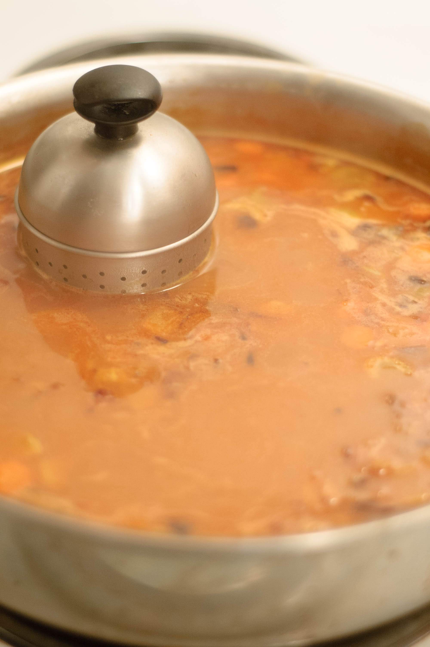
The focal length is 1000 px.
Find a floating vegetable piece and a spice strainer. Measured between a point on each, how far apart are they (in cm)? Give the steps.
Floating vegetable piece: at (387, 364), depth ≈ 40.6 cm
Spice strainer: at (116, 191), depth ≈ 40.9 cm
Gap across the image ≈ 13.1 cm
Depth gap = 40.9 - 40.6 = 0.3 cm
Straight-line distance = √(gap across the image² + depth gap²) = √(13.1² + 0.3²) = 13.1 cm
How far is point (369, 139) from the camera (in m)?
0.523
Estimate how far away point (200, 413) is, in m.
0.383
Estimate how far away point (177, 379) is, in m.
0.395
